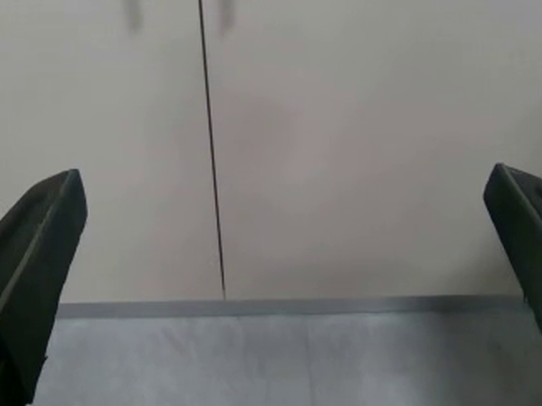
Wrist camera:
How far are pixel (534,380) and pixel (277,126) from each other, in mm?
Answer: 589 mm
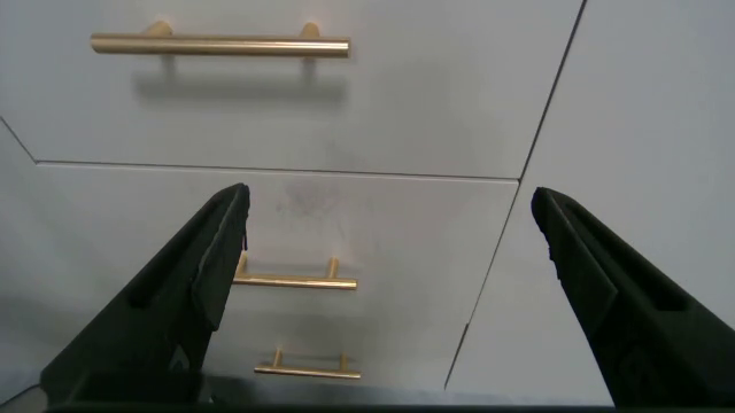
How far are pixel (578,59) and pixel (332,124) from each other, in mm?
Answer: 180 mm
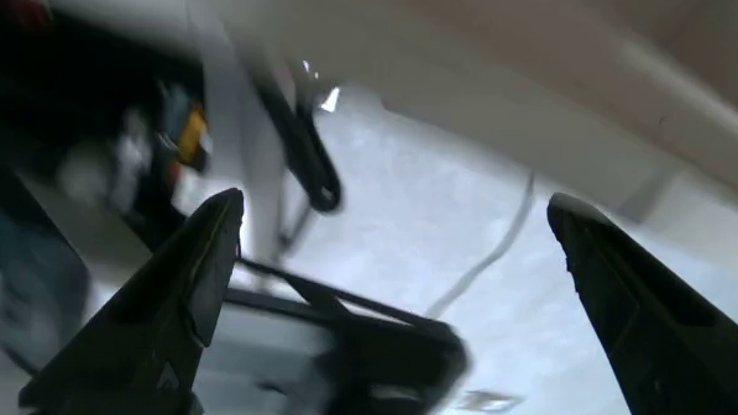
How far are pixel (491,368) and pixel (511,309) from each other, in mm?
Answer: 284 mm
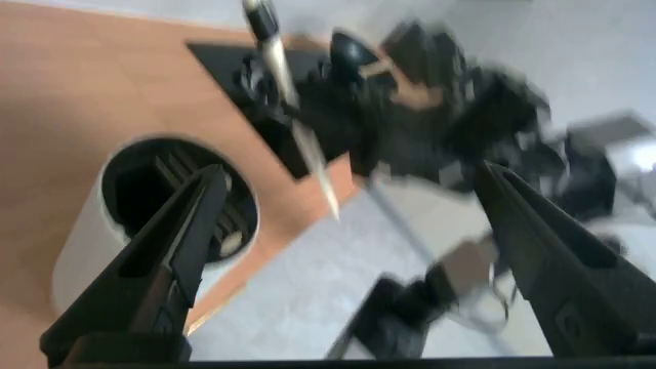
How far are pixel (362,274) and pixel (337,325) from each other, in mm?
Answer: 406 mm
